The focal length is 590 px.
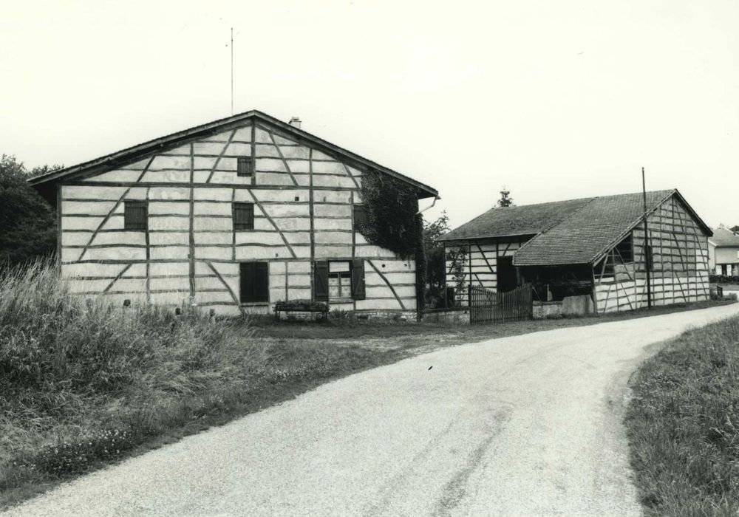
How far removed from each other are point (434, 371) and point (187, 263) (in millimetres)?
12020

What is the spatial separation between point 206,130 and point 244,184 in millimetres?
2263

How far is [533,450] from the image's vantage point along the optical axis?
20.1ft

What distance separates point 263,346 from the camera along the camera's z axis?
42.7ft

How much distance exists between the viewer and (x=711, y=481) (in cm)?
518

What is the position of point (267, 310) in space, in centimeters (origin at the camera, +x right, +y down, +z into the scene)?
(-360, 183, 2077)

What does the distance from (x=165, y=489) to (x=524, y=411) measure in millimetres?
4621

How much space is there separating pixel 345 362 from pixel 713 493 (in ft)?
25.5

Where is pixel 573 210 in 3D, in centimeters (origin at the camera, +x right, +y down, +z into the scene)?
(1170, -274, 3394)

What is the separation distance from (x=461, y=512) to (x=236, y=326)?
48.7ft

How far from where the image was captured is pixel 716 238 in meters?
73.4

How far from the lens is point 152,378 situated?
886 centimetres

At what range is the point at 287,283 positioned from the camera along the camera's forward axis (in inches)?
827

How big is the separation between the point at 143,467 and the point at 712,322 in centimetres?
1807

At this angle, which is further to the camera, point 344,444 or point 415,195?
point 415,195

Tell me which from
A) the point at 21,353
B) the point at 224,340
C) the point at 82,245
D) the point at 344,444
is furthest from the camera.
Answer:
the point at 82,245

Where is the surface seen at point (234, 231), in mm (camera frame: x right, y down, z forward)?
(-4719, -944, 20672)

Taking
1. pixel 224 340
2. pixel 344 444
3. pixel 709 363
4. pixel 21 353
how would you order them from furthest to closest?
pixel 224 340 → pixel 709 363 → pixel 21 353 → pixel 344 444

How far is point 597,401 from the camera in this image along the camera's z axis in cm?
838

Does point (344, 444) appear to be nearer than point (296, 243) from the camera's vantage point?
Yes

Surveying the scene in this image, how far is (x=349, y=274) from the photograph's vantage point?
70.6 ft

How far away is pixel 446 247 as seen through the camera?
118 ft

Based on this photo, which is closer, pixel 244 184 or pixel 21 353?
pixel 21 353
